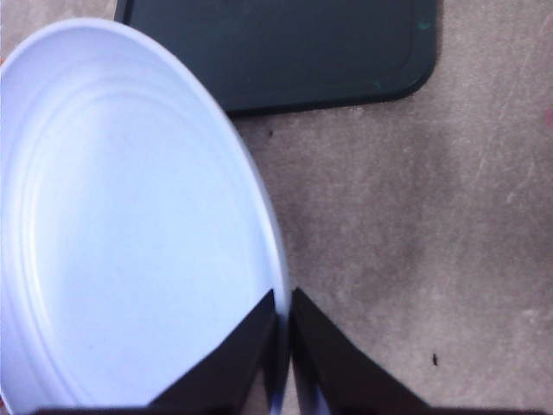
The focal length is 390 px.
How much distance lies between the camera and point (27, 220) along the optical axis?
0.20 metres

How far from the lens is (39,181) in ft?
0.65

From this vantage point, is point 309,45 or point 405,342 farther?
point 309,45

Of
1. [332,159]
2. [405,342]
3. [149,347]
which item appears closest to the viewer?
[149,347]

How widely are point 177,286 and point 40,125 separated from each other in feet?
0.34

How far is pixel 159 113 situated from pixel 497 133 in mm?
168

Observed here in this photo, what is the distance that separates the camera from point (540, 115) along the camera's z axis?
0.649ft

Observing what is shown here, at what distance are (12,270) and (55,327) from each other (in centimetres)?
3.8

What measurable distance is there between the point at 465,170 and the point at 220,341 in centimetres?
15.0

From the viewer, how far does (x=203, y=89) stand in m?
0.11

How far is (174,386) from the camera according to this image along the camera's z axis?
7.1cm

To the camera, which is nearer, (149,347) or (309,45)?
(149,347)

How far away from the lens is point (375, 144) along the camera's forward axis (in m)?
0.23

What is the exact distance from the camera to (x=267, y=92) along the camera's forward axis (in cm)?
26.4

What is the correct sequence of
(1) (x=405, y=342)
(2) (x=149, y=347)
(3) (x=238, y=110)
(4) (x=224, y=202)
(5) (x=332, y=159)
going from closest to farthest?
(4) (x=224, y=202)
(2) (x=149, y=347)
(1) (x=405, y=342)
(5) (x=332, y=159)
(3) (x=238, y=110)

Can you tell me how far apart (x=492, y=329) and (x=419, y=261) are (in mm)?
45

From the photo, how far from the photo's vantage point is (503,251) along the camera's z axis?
0.629 ft

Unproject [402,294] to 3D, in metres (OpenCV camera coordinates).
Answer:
(0.062, 0.046, 0.207)

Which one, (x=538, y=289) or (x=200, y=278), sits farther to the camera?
(x=538, y=289)

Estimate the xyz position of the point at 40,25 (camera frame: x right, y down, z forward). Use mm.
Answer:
(-257, -191, 412)

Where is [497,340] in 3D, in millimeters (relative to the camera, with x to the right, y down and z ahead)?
(100, 63, 185)

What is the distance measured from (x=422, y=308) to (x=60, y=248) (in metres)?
0.19

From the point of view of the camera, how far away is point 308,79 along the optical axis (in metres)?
0.25
